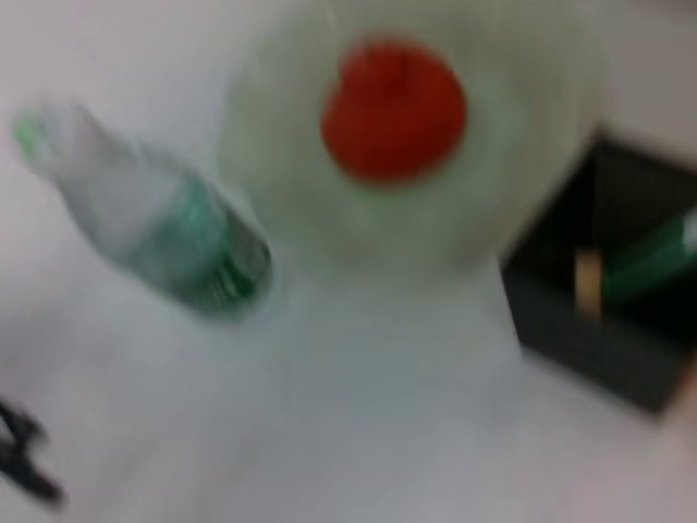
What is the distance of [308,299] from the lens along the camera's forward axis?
1.215ft

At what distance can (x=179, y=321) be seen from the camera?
388 millimetres

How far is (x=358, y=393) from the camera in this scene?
1.106 ft

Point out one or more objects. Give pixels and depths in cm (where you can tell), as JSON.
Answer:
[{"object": "bottle", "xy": [164, 229], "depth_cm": 29.7}, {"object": "holder", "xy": [610, 328], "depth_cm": 24.2}, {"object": "tan eraser", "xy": [588, 278]}]

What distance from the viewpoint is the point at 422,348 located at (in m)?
0.338

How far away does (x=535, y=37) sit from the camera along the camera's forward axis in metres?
0.392

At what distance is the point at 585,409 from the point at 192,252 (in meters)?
0.196

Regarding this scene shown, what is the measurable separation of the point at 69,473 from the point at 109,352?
0.069m

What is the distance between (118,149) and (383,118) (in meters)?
0.146

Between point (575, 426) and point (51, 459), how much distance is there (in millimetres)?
282

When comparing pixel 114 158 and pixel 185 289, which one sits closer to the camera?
pixel 114 158

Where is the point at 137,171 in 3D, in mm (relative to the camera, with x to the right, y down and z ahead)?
(-93, -39, 284)

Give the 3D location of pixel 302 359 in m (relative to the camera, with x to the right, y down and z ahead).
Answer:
(-0.029, 0.052, 0.355)

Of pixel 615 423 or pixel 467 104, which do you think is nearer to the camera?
pixel 615 423

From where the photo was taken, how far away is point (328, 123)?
38.6cm

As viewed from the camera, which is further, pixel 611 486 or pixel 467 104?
pixel 467 104

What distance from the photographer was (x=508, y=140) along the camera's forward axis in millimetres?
375

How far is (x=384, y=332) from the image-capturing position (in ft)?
1.141
